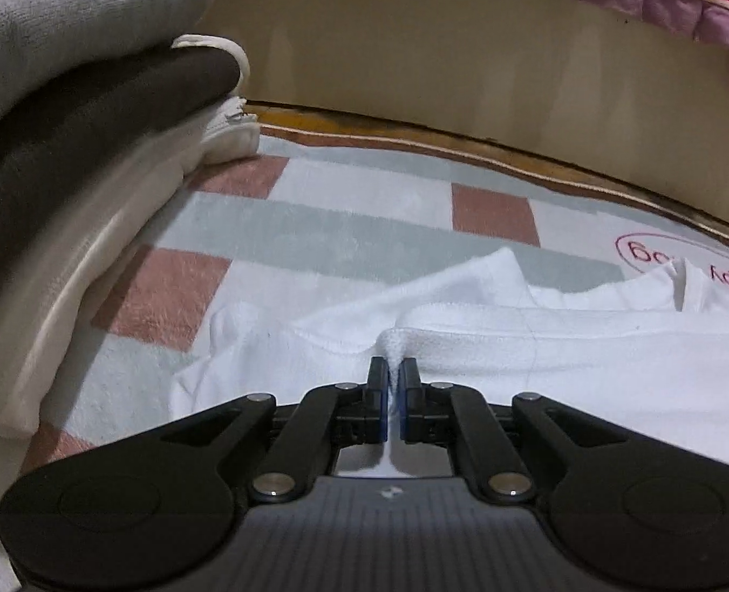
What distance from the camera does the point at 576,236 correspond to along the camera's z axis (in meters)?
0.294

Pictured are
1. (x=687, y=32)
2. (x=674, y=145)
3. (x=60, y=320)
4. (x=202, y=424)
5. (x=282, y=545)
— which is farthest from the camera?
(x=674, y=145)

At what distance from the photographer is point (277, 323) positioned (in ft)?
0.614

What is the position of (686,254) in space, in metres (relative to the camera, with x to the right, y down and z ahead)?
(0.315, -0.038, 0.303)

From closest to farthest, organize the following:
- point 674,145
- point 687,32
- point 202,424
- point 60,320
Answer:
point 202,424 → point 60,320 → point 687,32 → point 674,145

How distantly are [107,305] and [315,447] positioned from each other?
0.191 metres

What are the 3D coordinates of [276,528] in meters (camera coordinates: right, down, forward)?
(-0.013, 0.034, 0.052)

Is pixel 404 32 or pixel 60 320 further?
pixel 404 32

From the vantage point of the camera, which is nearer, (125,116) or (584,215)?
(125,116)

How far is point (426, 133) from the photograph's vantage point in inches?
15.22

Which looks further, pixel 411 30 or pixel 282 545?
pixel 411 30

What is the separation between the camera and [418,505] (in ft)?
0.187

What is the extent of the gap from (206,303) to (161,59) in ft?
0.519

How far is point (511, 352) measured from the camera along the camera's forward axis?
0.172 metres

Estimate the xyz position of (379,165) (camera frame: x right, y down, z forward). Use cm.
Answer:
(1.2, -11.0, 33.0)

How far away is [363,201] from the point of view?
0.291 meters

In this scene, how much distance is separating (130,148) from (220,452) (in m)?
0.197

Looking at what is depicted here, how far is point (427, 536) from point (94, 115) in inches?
8.29

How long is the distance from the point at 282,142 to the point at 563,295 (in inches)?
10.51

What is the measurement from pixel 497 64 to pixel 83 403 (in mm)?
423

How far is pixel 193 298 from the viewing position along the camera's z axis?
214 mm

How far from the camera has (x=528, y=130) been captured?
374 millimetres

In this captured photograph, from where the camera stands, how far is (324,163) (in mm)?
323
